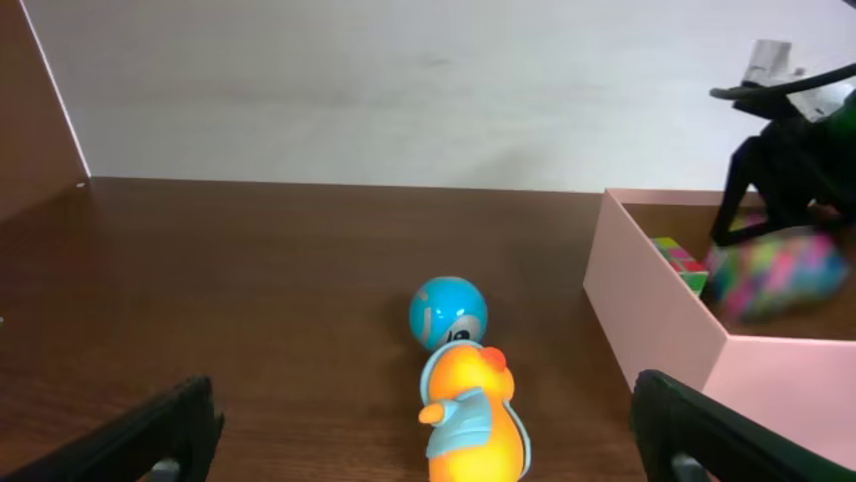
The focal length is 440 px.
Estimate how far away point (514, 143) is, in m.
0.60
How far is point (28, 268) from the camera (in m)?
0.45
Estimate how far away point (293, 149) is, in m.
0.62
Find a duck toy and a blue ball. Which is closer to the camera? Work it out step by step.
Duck toy: at (479, 447), depth ≈ 22.2 cm
Blue ball: at (447, 305), depth ≈ 31.5 cm
Compare the depths: 22.2 < 31.5
Closer: duck toy
